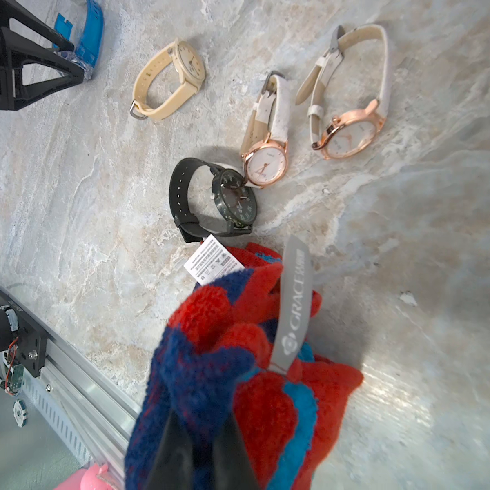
1. Width of the rose-gold watch at pixel (354, 128) please.
A: 0.094 meters
B: 0.163 meters
C: 0.283 meters
D: 0.054 meters
D
2. distance camera the rose-gold watch at pixel (354, 128)
A: 0.153 meters
B: 0.432 meters
C: 0.257 meters
A
3. What is the real-world size of the rose-gold watch at pixel (354, 128) at its longest?
A: 0.035 meters
B: 0.075 meters
B
